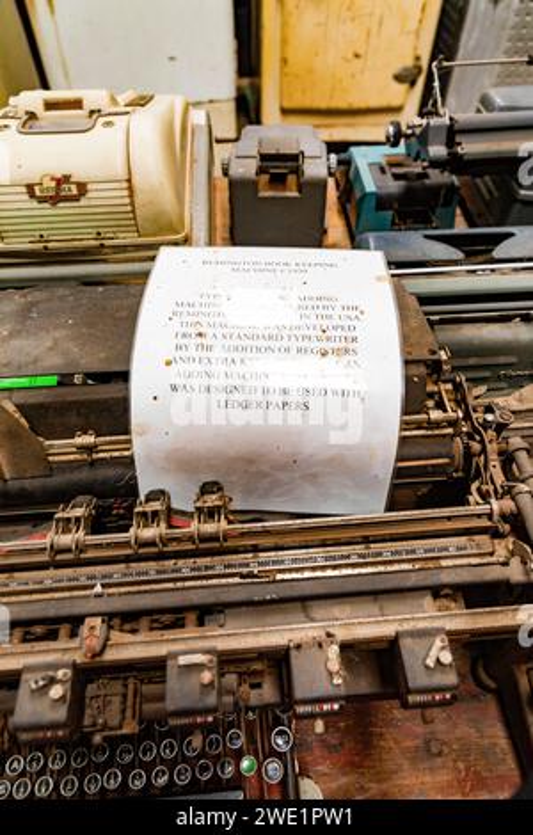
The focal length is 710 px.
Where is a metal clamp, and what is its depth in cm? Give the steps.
Position in the image: (71, 526)
Edge pixels: (52, 558), (89, 496)
Span in the image = √((89 - 52)² + (558 - 496)²) = 72 px
Actual span ≈ 6.0 cm
Distance from the camera = focal length × actual span / span in the image = 710 × 6.0 / 72 = 59.2 cm
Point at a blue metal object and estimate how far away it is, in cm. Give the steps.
Position in the image: (395, 196)
Edge pixels: (349, 176), (453, 217)
Span in the image = √((453 - 349)² + (217 - 176)²) = 112 px
Actual span ≈ 15.9 cm
Distance from the camera = focal length × actual span / span in the image = 710 × 15.9 / 112 = 100.8 cm
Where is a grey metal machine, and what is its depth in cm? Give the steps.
Position in the image: (278, 187)
Edge pixels: (274, 246), (281, 125)
Span in the image = √((281 - 274)² + (246 - 125)²) = 121 px
Actual span ≈ 14.8 cm
Distance from the camera = focal length × actual span / span in the image = 710 × 14.8 / 121 = 86.8 cm
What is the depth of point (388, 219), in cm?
100.8
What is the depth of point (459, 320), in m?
0.772
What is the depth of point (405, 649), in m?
0.521
